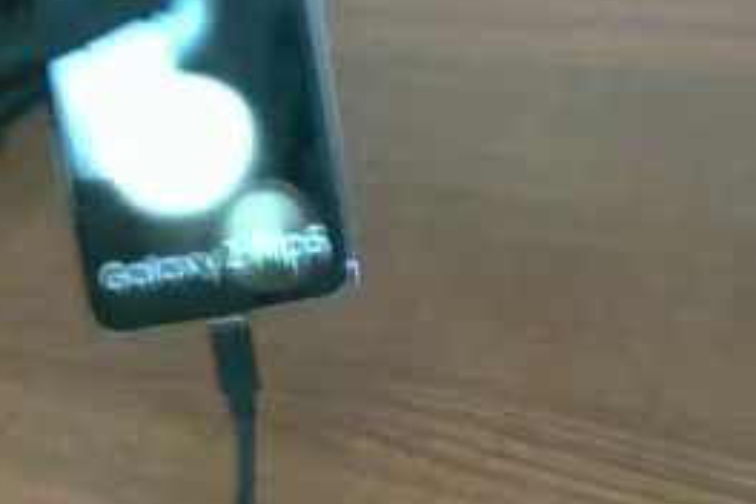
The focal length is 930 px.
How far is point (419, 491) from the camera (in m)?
0.42
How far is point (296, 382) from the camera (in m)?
0.47
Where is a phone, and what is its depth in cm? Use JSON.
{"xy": [196, 115], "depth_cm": 22.5}
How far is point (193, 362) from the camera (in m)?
0.49
